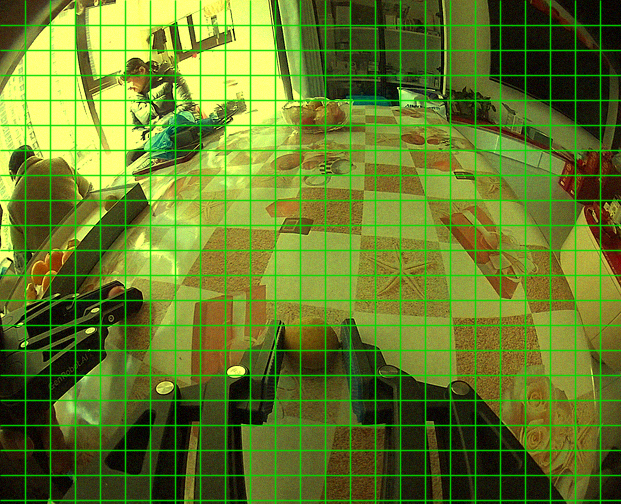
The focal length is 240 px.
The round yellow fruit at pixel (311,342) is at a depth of 104mm.
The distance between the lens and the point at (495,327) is 113mm.
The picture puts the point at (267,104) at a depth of 1262mm.
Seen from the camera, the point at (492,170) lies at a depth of 230mm.
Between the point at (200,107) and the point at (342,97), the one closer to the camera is the point at (200,107).
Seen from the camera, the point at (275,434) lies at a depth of 94mm.
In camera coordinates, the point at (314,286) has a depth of 152mm.
